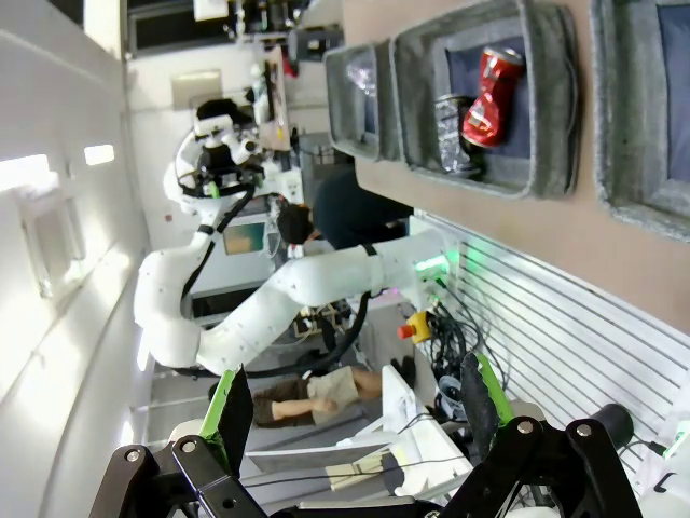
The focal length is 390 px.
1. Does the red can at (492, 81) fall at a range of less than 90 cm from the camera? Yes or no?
Yes.
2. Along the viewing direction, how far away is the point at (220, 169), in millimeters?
Roughly 773 mm.
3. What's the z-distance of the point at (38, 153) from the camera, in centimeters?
About 224 cm from the camera.
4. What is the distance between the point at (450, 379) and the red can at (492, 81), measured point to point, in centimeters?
Around 74 cm.
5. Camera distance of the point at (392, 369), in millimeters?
1175 mm from the camera.
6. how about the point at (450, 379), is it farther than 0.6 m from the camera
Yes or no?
Yes.
